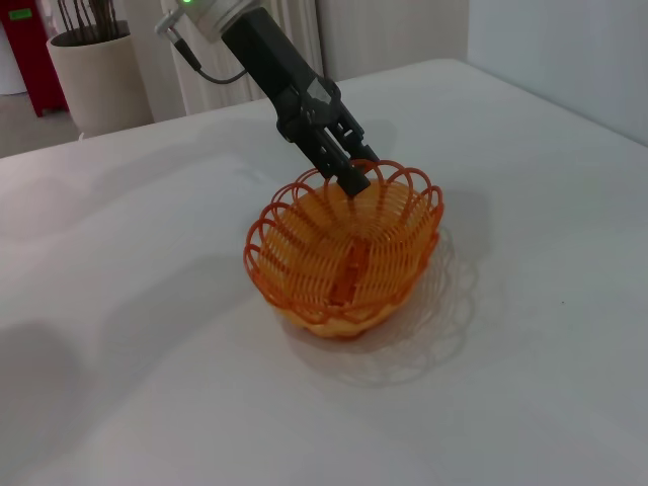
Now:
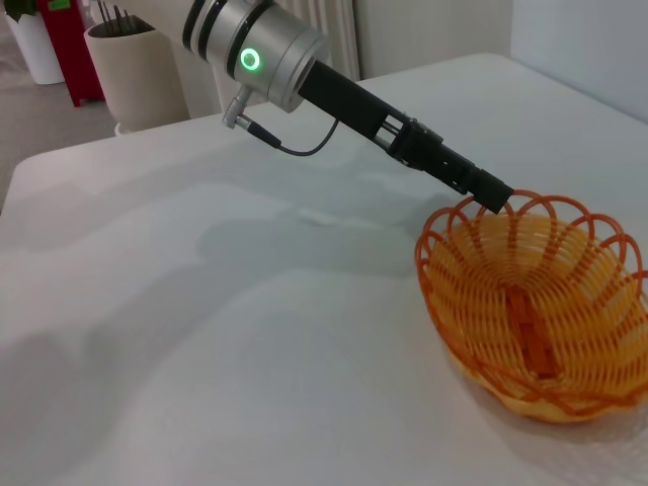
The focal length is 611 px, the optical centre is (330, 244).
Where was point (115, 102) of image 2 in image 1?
[79, 111]
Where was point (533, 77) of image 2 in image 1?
[486, 78]
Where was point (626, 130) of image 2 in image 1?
[573, 126]
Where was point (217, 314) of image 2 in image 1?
[180, 305]
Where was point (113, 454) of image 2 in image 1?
[78, 439]
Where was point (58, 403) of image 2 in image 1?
[22, 393]
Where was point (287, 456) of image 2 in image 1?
[249, 434]
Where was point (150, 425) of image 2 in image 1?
[114, 411]
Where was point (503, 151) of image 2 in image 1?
[458, 147]
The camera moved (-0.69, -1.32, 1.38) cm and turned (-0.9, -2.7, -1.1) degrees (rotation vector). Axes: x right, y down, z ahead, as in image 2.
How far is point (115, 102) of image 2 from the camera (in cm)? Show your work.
In image 1: (79, 111)
Lens distortion: small
With the camera's turn undone = (79, 111) rotated by (0.9, 2.7, 1.1) degrees = (114, 99)
Parallax in y = 99 − 102 = -3 px, too small to triangulate
Depth by eye ≈ 170.2 cm
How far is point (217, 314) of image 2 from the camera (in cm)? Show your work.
In image 1: (180, 305)
Lens distortion: small
With the camera's turn undone = (180, 305) rotated by (0.9, 2.7, 1.1) degrees = (209, 292)
Parallax in y = 292 − 314 = -22 px
Pixels from centre = 292 − 244 = 48 px
Depth = (focal length × move down − pixels from centre × move ahead) ÷ parallax = (611 × (-1.32) − 48 × 1.38) ÷ (-22) = (-806.52 − 66.24) ÷ (-22) = -872.76 ÷ (-22) = 39.7 cm
